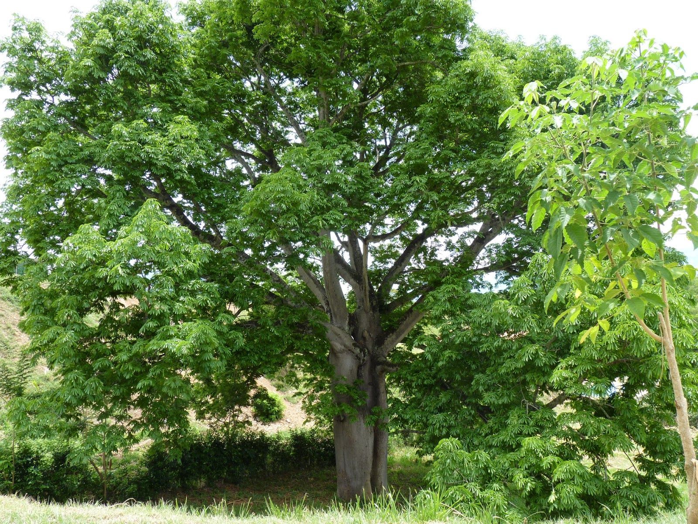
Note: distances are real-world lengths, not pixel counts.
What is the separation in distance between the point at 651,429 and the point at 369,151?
7051 millimetres

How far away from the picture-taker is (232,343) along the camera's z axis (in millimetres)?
7914

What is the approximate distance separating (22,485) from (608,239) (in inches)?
412

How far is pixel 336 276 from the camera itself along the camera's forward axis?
35.2ft

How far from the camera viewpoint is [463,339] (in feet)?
23.3

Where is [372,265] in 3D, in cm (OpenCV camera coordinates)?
(61, 8, 1212)

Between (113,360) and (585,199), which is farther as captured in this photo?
(113,360)

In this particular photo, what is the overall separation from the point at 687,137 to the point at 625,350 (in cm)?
425

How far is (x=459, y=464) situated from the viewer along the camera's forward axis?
6094 mm

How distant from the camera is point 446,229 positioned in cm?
908

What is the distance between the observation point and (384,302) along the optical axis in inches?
446

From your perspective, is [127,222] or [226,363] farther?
[226,363]

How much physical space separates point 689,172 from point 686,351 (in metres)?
4.51

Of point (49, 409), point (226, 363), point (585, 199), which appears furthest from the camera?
point (226, 363)

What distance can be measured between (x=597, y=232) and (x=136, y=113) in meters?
7.54

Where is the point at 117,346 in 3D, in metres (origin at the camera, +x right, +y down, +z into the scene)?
(-3.10, 1.12, 6.25)

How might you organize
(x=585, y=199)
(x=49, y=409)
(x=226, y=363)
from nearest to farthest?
(x=585, y=199) < (x=49, y=409) < (x=226, y=363)

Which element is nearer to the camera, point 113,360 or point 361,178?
point 113,360

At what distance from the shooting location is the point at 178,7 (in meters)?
10.3

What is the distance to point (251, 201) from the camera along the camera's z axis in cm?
745

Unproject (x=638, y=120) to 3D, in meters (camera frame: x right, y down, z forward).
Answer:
(1.44, -0.71, 2.33)

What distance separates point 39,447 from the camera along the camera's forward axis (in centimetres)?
889

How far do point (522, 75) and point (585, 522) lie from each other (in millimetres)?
7404
